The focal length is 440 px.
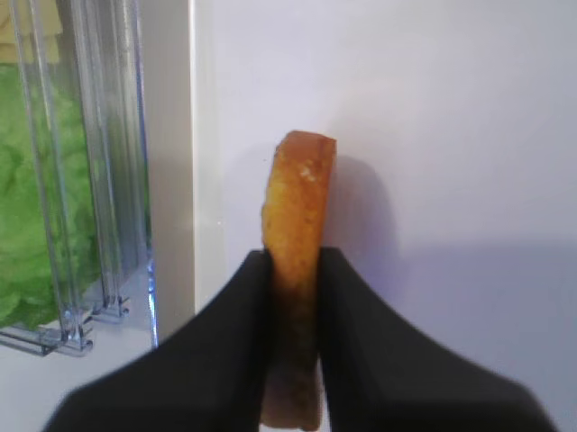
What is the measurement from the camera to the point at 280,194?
112 millimetres

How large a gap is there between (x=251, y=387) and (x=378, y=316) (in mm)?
26

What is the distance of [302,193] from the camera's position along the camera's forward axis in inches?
4.36

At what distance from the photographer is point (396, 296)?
200 millimetres

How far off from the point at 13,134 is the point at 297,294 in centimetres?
16.2

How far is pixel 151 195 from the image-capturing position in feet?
0.65

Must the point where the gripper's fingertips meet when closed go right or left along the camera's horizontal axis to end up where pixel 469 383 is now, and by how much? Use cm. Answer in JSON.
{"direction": "right", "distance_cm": 2.2}

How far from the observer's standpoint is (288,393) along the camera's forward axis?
0.12 meters

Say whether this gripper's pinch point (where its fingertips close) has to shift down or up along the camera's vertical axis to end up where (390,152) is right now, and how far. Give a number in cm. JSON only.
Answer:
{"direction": "up", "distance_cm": 4.6}

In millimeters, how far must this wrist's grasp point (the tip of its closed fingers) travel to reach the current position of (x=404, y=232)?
84

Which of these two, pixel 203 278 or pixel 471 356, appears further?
pixel 203 278

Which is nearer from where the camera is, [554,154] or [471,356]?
[554,154]

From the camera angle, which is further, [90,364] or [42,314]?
[90,364]

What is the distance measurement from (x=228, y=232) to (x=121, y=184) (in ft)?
0.18

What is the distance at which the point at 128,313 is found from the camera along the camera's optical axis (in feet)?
0.83

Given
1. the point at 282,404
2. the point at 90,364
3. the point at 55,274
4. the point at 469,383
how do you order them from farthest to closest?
the point at 90,364 > the point at 55,274 > the point at 282,404 > the point at 469,383

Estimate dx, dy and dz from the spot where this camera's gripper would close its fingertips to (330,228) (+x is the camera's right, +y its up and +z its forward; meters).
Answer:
(0.017, 0.013, 0.078)

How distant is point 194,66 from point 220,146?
1.43 inches

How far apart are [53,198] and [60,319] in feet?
0.15

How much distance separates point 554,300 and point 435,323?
0.05m

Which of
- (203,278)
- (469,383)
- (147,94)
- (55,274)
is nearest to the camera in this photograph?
(469,383)

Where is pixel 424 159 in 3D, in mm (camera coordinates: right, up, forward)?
(54, 14, 177)

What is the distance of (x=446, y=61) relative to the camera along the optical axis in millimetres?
163

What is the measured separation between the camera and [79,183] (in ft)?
0.55

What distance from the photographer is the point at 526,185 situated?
0.557ft

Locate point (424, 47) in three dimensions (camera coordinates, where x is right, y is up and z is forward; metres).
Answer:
(0.049, 0.055, 0.164)

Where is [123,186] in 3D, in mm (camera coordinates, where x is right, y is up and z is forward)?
(-71, 4, 189)
